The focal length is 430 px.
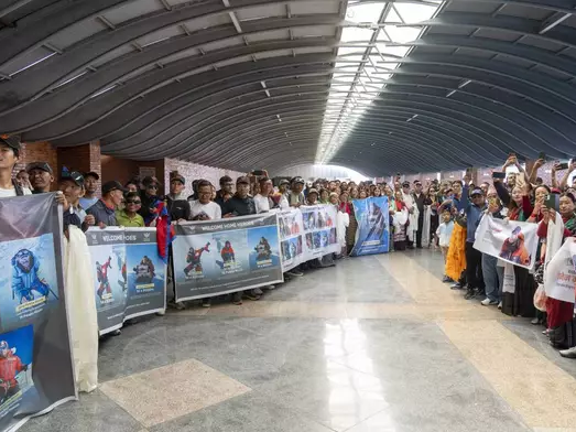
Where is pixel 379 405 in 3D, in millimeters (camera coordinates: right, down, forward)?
(723, 1492, 3345)

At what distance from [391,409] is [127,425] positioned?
1.97m

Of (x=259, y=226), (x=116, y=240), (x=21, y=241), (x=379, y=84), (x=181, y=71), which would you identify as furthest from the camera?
(x=379, y=84)

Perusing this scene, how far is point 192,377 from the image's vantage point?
393 cm

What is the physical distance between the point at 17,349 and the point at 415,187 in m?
11.7

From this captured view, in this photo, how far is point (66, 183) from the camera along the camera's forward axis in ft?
14.1

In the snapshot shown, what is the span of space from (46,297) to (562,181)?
611cm

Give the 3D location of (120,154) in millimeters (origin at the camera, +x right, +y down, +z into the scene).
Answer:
(-7057, -2581, 18241)

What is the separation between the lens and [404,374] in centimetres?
391

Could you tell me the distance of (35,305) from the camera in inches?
126

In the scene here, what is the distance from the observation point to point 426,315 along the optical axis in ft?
19.1

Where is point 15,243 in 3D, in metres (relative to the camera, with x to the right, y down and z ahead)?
(-1.95, 0.19, 3.12)

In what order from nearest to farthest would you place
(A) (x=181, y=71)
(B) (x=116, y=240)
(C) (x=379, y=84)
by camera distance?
(B) (x=116, y=240) < (A) (x=181, y=71) < (C) (x=379, y=84)

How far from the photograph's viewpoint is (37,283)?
3.24 metres

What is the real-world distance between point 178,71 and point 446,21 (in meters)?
7.73

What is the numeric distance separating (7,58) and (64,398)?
747cm

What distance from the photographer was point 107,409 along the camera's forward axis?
3.37 m

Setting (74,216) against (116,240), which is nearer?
(74,216)

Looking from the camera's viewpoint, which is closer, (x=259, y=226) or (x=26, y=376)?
(x=26, y=376)

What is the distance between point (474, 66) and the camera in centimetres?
1428

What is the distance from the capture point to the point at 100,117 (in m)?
12.6

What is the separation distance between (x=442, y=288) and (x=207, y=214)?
4289 millimetres

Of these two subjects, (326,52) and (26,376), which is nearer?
(26,376)
